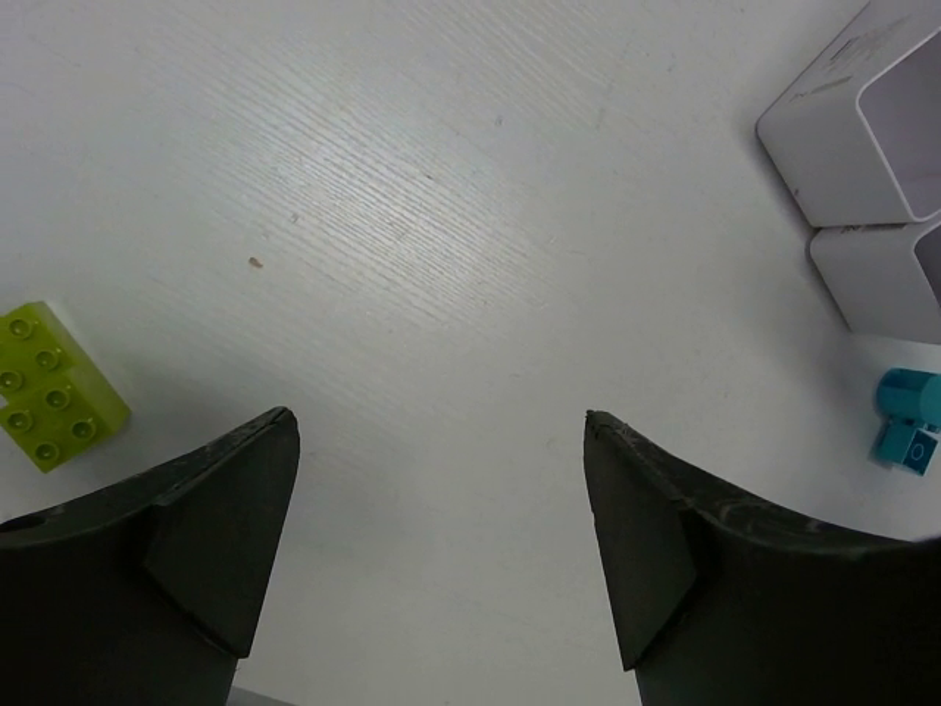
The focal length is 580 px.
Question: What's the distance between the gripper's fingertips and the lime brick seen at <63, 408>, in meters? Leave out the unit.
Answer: 0.176

